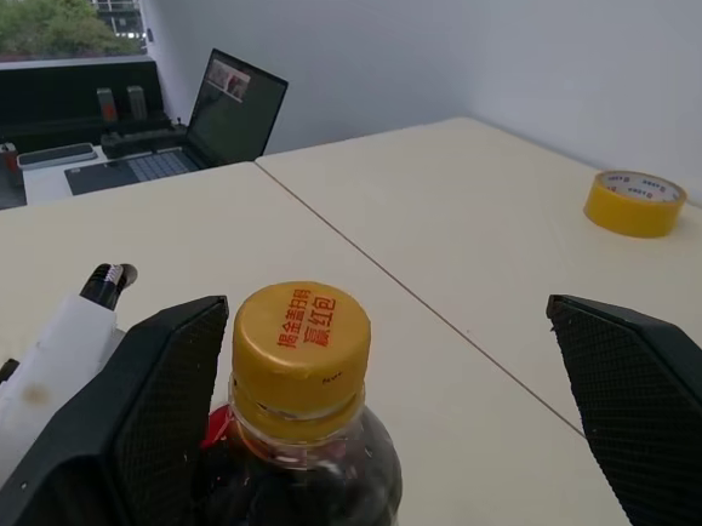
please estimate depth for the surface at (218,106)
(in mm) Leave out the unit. 981
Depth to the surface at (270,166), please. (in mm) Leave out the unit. 650
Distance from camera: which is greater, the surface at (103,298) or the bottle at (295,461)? surface at (103,298)
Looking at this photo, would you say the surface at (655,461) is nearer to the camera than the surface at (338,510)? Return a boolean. true
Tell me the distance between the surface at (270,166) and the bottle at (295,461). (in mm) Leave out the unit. 582
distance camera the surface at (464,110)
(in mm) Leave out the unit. 851
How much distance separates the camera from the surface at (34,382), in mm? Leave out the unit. 94
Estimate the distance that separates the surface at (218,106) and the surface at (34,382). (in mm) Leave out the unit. 976
